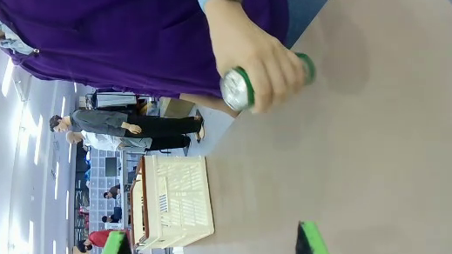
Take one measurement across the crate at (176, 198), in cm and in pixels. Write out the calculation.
Actual size ≈ 19.2 cm
Edges: (142, 202), (209, 200)
Size in the image = √((209 - 142)² + (202 - 200)²) = 67 px
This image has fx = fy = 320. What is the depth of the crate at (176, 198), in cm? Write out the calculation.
Depth = focal length × actual size / size in the image = 320 × 19.2 / 67 = 91.7 cm
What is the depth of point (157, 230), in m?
0.82
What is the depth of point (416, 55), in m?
0.28
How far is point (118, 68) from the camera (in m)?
0.61
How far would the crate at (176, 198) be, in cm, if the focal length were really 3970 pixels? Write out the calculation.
Depth = focal length × actual size / size in the image = 3970 × 19.2 / 67 = 1137.7 cm
